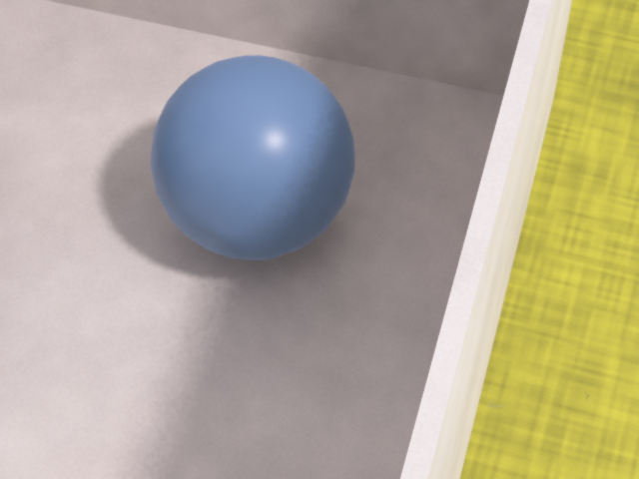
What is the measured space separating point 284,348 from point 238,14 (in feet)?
0.453

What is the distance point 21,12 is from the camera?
2.117ft

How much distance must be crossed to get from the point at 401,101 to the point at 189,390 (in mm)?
142

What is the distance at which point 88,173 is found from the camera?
23.60 inches

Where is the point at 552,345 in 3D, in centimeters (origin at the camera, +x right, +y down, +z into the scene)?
(7.6, 3.5, 56.3)

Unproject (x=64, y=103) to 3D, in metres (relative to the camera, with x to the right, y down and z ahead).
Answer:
(-0.092, -0.049, 0.619)

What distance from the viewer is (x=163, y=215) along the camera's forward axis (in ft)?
1.933

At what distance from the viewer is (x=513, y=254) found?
572 millimetres

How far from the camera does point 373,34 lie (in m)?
0.617

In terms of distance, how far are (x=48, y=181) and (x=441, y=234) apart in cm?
13.7

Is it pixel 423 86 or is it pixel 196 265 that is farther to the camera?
pixel 423 86

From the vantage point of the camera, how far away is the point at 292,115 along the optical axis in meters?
0.534

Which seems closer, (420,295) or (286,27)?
(420,295)

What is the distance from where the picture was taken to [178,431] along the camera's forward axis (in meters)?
0.538

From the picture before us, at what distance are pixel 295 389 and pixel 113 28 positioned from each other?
172mm

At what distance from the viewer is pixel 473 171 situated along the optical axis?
0.603 metres

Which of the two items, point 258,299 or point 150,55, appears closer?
point 258,299
